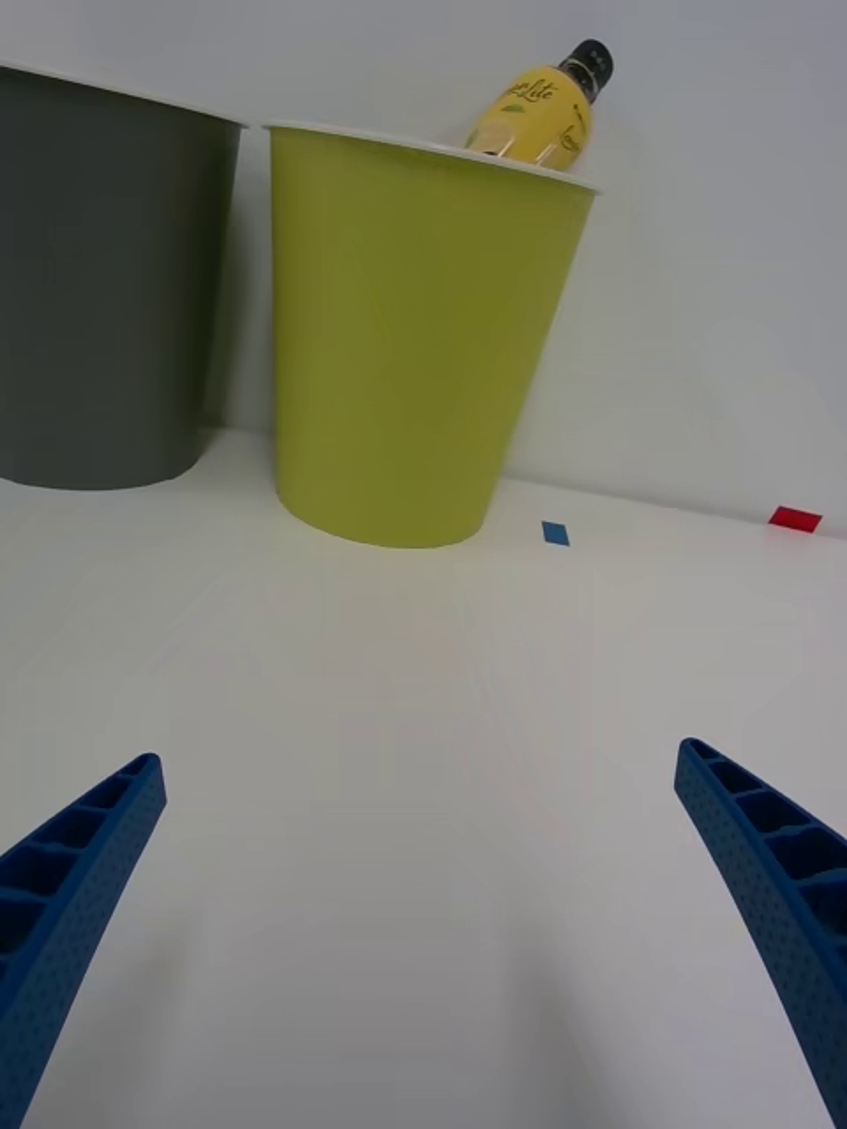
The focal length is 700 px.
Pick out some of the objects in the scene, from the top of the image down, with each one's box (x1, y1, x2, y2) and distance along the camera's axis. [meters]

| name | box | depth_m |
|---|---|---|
| yellow bottle | [466, 41, 612, 171] | 0.424 |
| dark gray bin | [0, 67, 240, 489] | 0.371 |
| yellow-green bin | [270, 125, 595, 547] | 0.369 |

